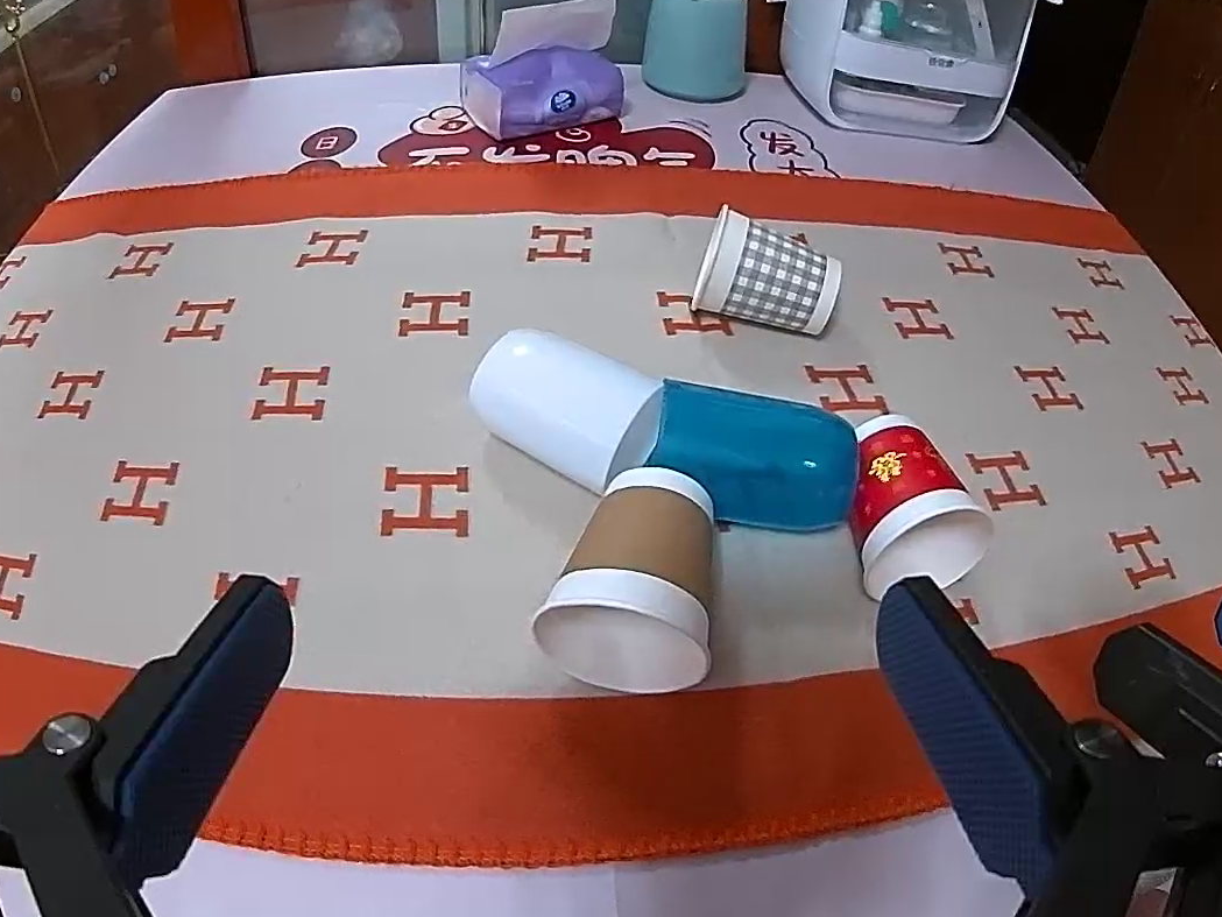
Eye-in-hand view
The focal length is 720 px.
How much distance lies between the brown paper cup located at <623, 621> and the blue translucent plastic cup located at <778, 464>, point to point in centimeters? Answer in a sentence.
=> I'd say 11.1 cm.
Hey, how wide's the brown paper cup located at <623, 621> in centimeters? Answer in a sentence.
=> It's about 6.1 cm across.
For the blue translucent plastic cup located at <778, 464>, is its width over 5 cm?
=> yes
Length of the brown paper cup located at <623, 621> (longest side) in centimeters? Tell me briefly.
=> Estimated 9.8 cm.
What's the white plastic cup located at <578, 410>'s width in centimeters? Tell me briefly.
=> 6.2 cm, roughly.
